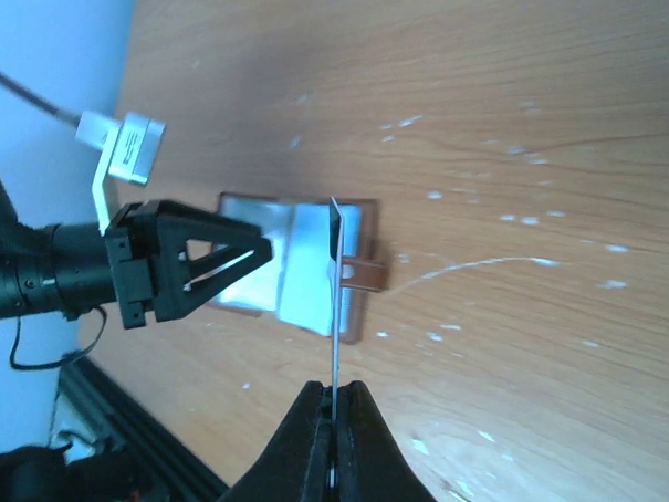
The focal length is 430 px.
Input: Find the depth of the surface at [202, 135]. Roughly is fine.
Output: roughly 49 centimeters
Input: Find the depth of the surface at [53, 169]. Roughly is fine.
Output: roughly 68 centimeters
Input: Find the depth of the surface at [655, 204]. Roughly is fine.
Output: roughly 21 centimeters
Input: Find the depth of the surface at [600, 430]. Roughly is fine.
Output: roughly 21 centimeters
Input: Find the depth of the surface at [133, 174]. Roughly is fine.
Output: roughly 27 centimeters
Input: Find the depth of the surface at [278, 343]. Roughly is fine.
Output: roughly 37 centimeters
